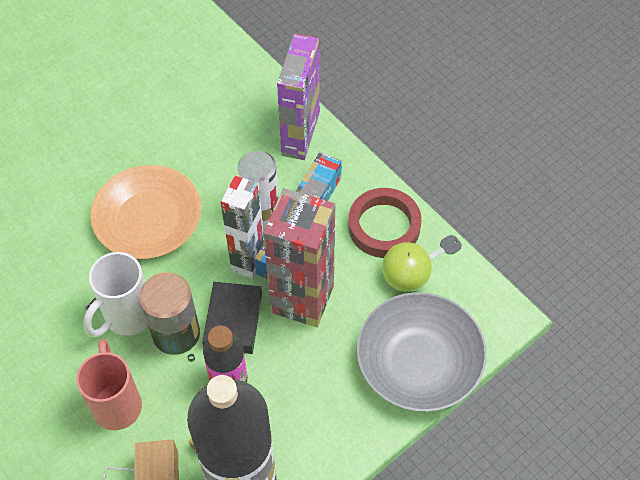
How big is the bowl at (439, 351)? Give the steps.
Physical size: about 17.0 cm
Endpoints: (357, 351), (485, 351)
Apparent size = 485 - 357 = 128 px
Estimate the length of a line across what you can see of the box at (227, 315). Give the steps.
Physical size: about 6.9 cm
Endpoints: (208, 312), (257, 320)
Apparent size = sqrt((257 - 208)^2 + (320 - 312)^2) = 50 px
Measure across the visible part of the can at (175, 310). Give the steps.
Physical size: about 6.4 cm
Endpoints: (146, 321), (193, 305)
Apparent size = sqrt((193 - 146)^2 + (321 - 305)^2) = 50 px
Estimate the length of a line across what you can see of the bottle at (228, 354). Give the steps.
Physical size: about 4.9 cm
Endpoints: (204, 358), (243, 352)
Apparent size = sqrt((243 - 204)^2 + (358 - 352)^2) = 39 px
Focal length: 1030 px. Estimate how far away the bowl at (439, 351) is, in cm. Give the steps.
Depth = focal length * physical size / apparent size = 1030 * 17.0 / 128 = 136.8 cm
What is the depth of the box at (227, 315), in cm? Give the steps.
Depth = focal length * physical size / apparent size = 1030 * 6.9 / 50 = 142.1 cm
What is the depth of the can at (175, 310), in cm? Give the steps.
Depth = focal length * physical size / apparent size = 1030 * 6.4 / 50 = 131.8 cm
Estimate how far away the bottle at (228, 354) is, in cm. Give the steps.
Depth = focal length * physical size / apparent size = 1030 * 4.9 / 39 = 129.4 cm
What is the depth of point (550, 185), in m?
2.632
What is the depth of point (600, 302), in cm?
246.2
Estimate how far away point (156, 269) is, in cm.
147.2
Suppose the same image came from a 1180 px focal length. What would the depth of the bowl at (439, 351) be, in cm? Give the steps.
Depth = focal length * physical size / apparent size = 1180 * 17.0 / 128 = 156.7 cm
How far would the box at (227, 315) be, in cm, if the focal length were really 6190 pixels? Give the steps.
Depth = focal length * physical size / apparent size = 6190 * 6.9 / 50 = 854.2 cm
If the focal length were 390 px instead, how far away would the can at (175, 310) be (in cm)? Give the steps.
Depth = focal length * physical size / apparent size = 390 * 6.4 / 50 = 49.9 cm
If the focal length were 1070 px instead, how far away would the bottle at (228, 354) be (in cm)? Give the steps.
Depth = focal length * physical size / apparent size = 1070 * 4.9 / 39 = 134.4 cm
